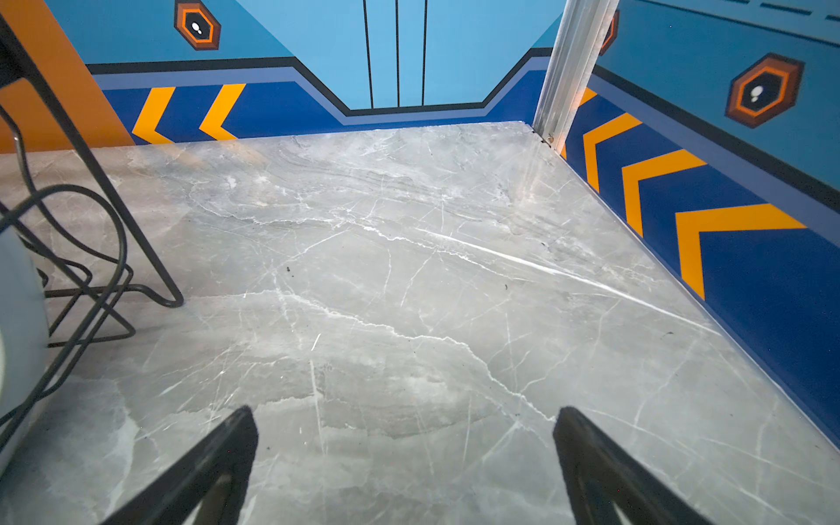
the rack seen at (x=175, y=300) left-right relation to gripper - left
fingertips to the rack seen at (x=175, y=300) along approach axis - 11.9 centimeters
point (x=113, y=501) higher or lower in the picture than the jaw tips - lower
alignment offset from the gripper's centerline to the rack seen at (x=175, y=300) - left: 17.0 centimeters, then down: 3.8 centimeters
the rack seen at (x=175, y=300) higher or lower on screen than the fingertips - higher
